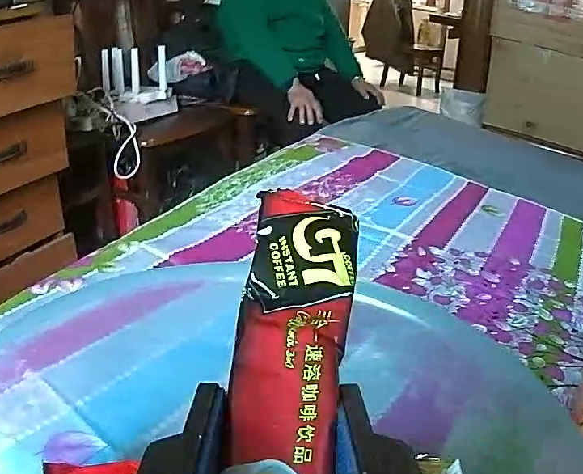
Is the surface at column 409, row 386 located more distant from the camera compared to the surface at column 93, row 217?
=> No
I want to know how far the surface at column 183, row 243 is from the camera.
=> Estimated at 617 mm.
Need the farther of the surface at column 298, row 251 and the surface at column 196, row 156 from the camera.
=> The more distant is the surface at column 196, row 156.
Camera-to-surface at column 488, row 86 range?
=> Maybe 1613 mm.
